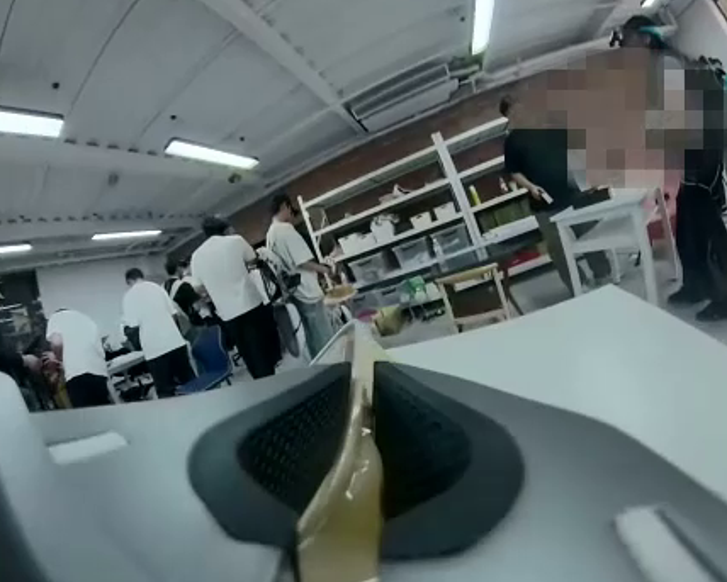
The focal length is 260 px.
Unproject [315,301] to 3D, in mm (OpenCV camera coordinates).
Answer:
(-390, 87, 2078)

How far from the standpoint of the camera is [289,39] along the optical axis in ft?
4.85

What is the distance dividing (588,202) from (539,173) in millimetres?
478

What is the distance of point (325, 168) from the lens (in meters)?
3.77

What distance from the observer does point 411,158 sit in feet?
9.00

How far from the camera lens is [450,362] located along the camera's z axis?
0.51 meters

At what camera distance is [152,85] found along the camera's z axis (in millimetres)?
1348

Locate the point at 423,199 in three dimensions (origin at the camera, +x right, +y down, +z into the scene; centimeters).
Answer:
(81.0, -120.5, 321.6)

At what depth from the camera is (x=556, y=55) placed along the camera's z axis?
2.00m

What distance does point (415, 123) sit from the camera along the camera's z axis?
3.11 metres

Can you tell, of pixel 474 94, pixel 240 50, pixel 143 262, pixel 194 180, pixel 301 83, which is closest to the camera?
pixel 240 50

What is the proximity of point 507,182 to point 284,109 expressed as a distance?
274.5cm

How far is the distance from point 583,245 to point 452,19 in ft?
8.07

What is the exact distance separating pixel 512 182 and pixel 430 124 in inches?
57.09

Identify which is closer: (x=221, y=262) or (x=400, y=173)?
(x=221, y=262)

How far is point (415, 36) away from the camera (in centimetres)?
179.1

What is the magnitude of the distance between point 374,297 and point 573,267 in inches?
87.93

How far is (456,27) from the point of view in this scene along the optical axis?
1737 millimetres

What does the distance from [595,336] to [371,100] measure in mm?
3210

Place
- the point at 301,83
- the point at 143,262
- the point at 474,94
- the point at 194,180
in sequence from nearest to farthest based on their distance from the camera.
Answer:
the point at 301,83 → the point at 474,94 → the point at 194,180 → the point at 143,262

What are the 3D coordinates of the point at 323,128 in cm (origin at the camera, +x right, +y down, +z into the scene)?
(-57.7, -228.9, 315.1)

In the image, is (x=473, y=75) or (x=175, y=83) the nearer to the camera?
(x=175, y=83)

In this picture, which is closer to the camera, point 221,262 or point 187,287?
point 221,262
